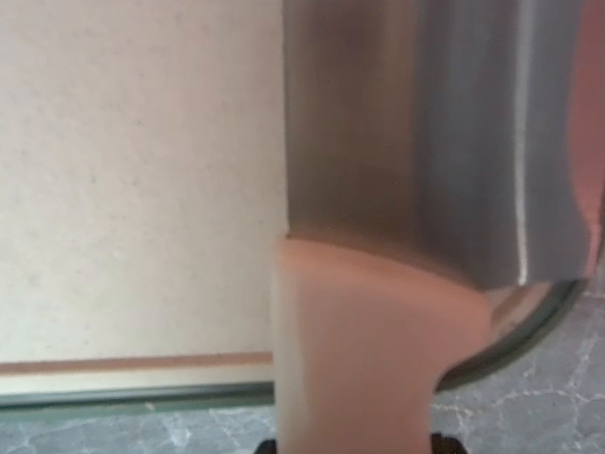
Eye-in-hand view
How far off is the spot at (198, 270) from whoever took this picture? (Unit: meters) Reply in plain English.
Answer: The depth is 0.094 m.
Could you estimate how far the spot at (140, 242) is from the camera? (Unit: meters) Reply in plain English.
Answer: 0.091 m or so.
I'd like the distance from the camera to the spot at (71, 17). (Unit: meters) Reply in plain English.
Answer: 0.075 m from the camera.
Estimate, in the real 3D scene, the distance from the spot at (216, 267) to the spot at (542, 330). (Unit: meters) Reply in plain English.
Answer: 0.083 m or so.
